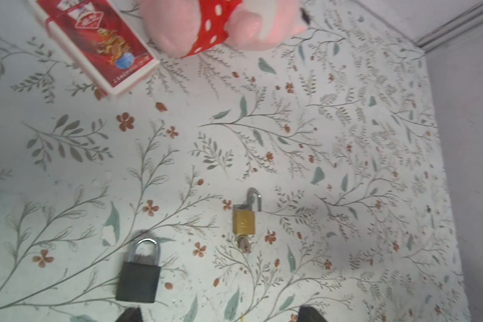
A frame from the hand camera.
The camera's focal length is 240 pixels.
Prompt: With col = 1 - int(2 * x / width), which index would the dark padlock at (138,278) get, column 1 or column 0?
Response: column 1

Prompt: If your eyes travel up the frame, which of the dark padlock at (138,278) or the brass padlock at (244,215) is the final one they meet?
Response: the brass padlock

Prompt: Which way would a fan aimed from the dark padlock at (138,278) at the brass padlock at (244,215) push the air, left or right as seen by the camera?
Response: right

